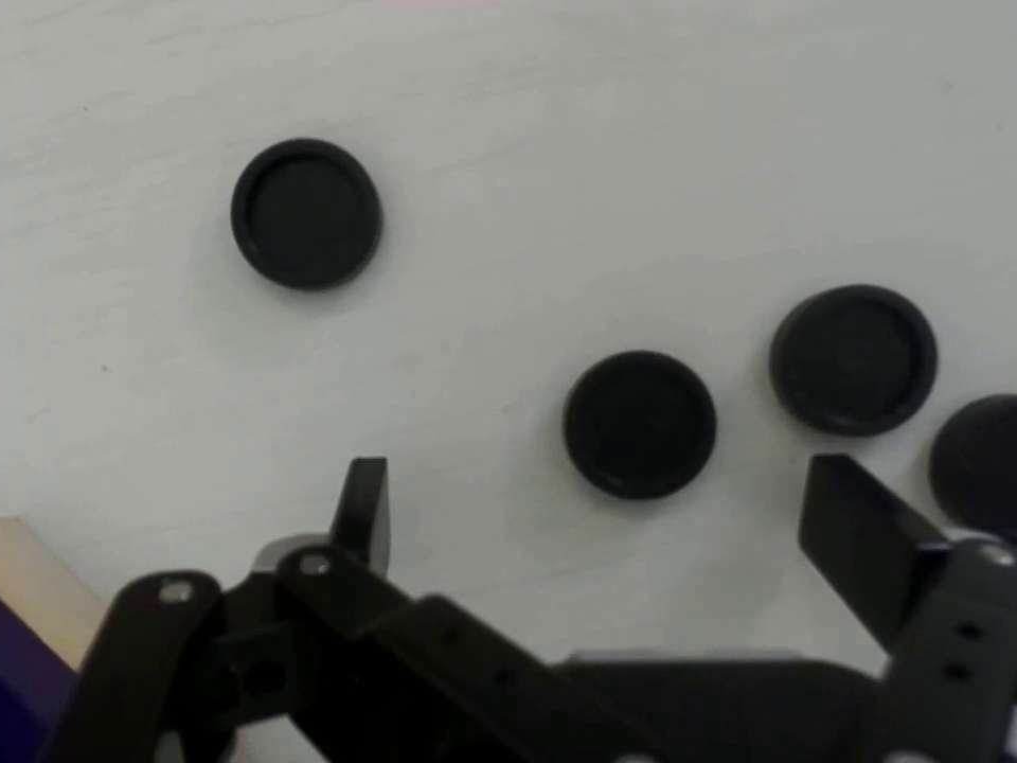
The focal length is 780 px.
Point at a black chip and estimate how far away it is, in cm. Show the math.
Position in the image: (640, 427)
Edge pixels: (565, 425), (715, 425)
Size in pixels = 715 - 565 = 150 px
Real size: about 3.0 cm
Distance = focal length * real size / size in pixels = 780 * 3.0 / 150 = 15.6 cm
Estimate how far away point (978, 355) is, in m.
0.158
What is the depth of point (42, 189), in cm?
17.0
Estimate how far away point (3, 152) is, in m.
0.170
